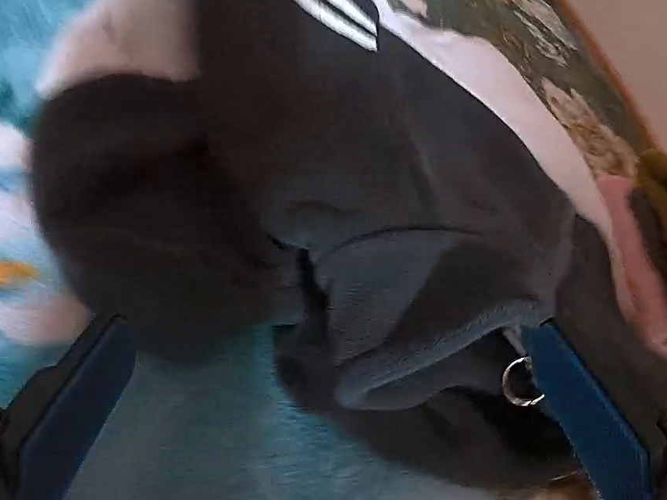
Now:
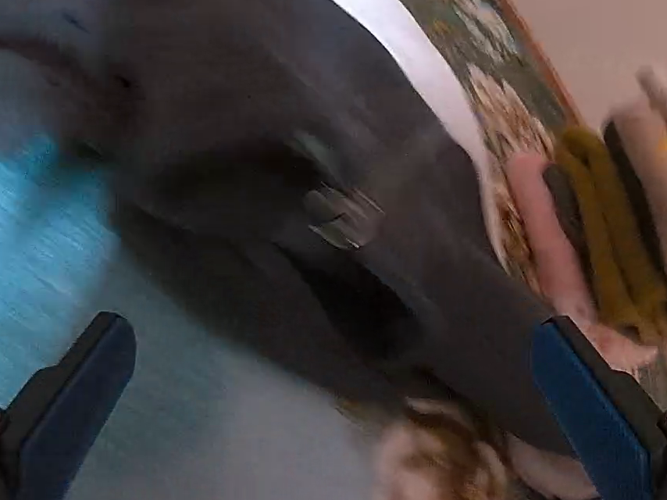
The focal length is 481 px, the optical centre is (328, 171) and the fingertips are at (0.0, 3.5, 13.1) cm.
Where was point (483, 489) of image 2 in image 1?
out of view
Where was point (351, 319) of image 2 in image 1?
[508, 422]
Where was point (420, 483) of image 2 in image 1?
out of view
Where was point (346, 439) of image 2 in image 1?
out of view
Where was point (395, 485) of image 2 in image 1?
out of view
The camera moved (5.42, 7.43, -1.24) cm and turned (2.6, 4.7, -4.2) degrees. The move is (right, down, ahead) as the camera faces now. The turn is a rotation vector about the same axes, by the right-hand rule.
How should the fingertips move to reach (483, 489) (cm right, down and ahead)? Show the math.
In image 1: out of view, so can't triangulate
Depth: about 24.2 cm
Right of the camera: about 9.8 cm
Down from the camera: about 19.9 cm
From the fingertips = (right, down, depth) - fingertips = (9.8, 19.9, 24.2) - (0.0, 3.5, 13.1) = (9.8, 16.4, 11.1) cm
Between the fingers? no
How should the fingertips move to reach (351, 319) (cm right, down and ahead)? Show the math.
In image 1: (508, 422)
Lens distortion: too large to triangulate
Depth: about 23.2 cm
Right of the camera: about 1.2 cm
Down from the camera: about 7.3 cm
From the fingertips = (right, down, depth) - fingertips = (1.2, 7.3, 23.2) - (0.0, 3.5, 13.1) = (1.2, 3.8, 10.1) cm
Between the fingers? no
